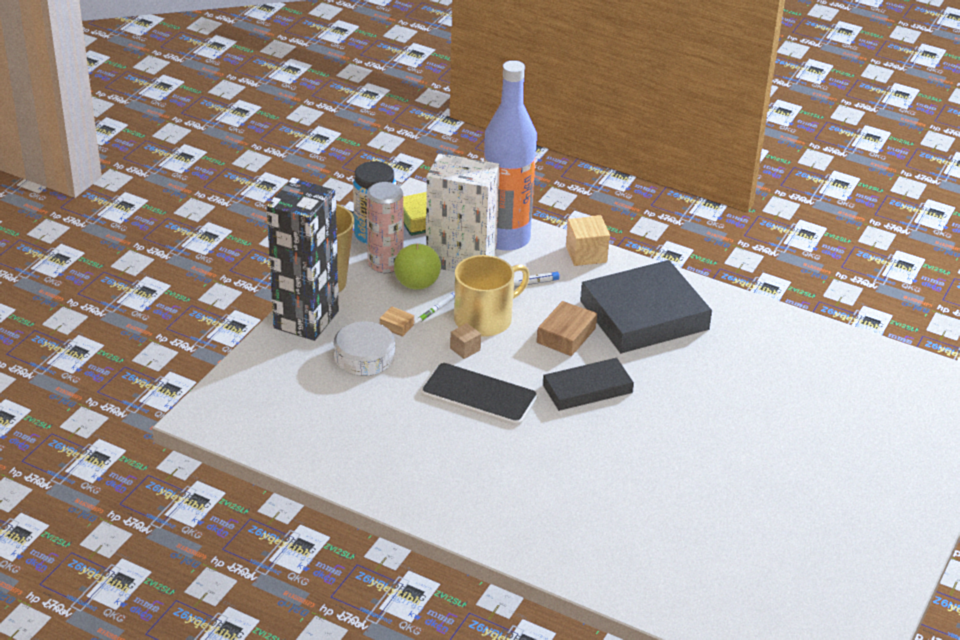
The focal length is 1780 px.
How much extra depth does point column 677, row 38 have over the can at column 364, row 348 (metres)? Just the number.
1.64

Checking: how far is the box at column 645, row 306 from my camera right now (metres)? Just the number.
2.55

Depth of the cube at column 465, row 341 from the viewer (metres)? Just the number.
2.49

How far is point column 11, row 17 from where the picture was taken (metres)? Just the number.
4.01

Out of point column 58, row 470 and point column 470, row 352, which one is the farther away?
point column 58, row 470

